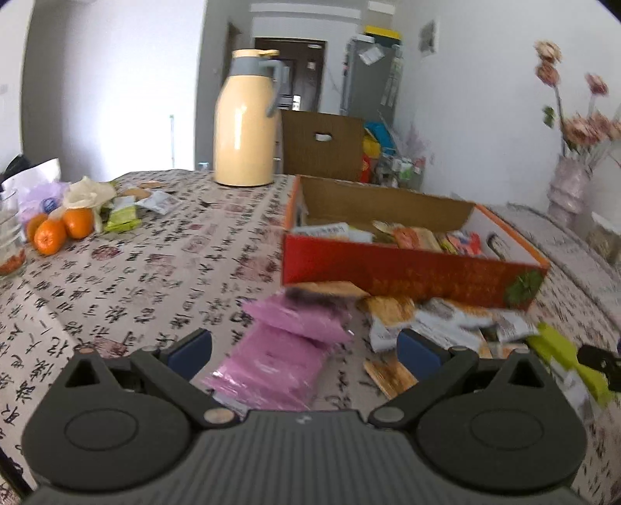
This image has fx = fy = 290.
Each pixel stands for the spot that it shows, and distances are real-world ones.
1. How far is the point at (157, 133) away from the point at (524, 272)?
Roughly 306.7 cm in a straight line.
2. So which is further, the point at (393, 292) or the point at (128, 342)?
The farther one is the point at (393, 292).
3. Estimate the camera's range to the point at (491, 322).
Roughly 23.3 cm.
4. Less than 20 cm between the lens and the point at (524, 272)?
nope
